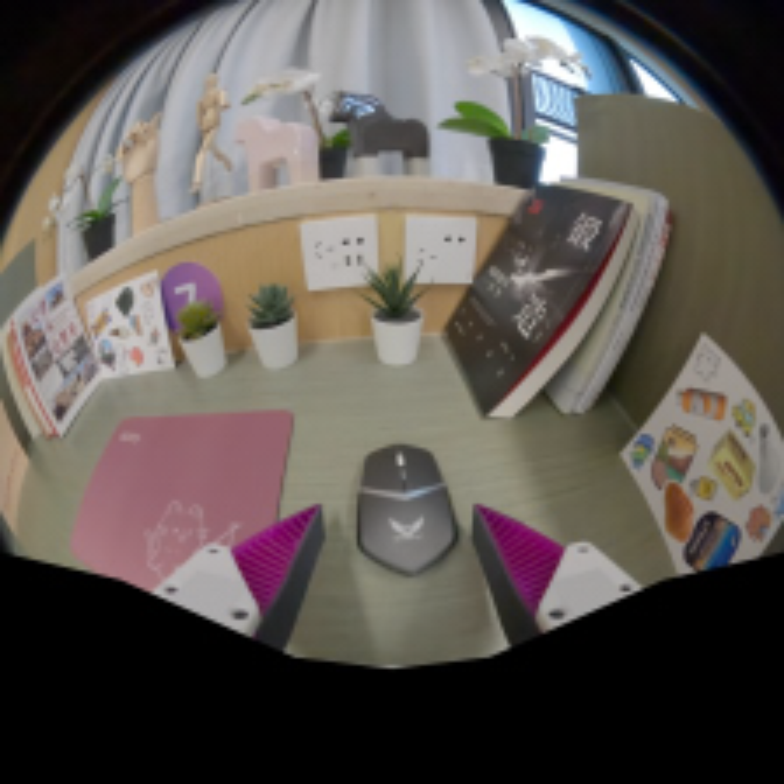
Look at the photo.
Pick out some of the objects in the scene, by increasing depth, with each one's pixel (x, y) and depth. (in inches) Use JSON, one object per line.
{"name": "black computer mouse", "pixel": [404, 505], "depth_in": 7.3}
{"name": "pink mouse pad", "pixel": [159, 491], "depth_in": 8.2}
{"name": "black book", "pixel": [554, 264], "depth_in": 9.3}
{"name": "small potted succulent", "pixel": [397, 327], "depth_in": 12.7}
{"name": "small potted succulent", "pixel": [271, 309], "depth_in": 12.8}
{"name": "purple round sign", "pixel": [187, 281], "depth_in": 12.9}
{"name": "white power outlet", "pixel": [334, 250], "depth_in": 13.0}
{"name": "small potted succulent", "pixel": [201, 337], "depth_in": 13.1}
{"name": "white power outlet", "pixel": [439, 250], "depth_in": 13.5}

